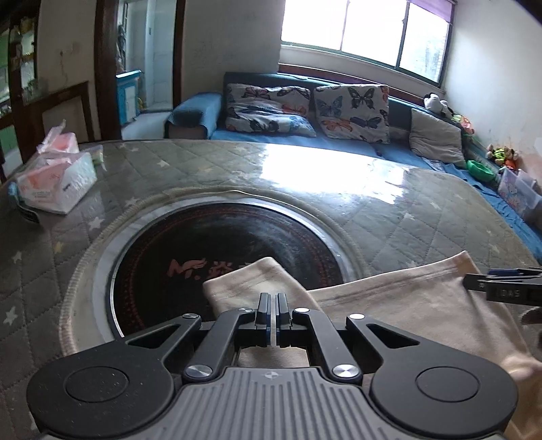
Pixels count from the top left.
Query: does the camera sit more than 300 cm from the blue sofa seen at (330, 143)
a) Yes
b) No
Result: b
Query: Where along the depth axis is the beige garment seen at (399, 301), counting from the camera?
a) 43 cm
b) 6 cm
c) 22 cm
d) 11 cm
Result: c
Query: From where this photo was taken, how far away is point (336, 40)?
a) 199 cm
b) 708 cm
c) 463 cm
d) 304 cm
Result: a
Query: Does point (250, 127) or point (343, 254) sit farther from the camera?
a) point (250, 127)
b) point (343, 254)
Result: a
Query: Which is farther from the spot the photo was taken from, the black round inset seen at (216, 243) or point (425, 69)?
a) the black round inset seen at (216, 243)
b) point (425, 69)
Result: b
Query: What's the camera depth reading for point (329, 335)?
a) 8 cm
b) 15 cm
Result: a
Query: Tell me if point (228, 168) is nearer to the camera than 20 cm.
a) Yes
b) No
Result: b
